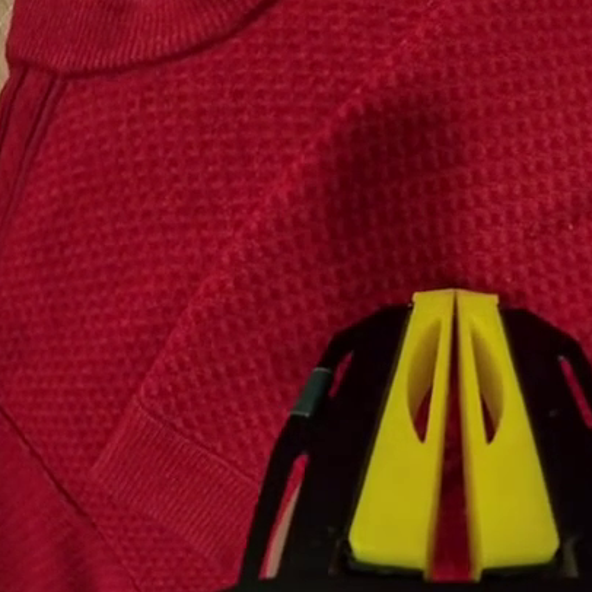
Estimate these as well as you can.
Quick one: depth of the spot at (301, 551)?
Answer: 6.3 cm
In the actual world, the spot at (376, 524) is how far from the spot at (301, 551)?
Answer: 1.4 cm
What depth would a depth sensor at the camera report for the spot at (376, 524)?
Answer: 6.4 cm
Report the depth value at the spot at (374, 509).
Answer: 6.6 cm
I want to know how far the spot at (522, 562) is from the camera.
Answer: 5.1 cm
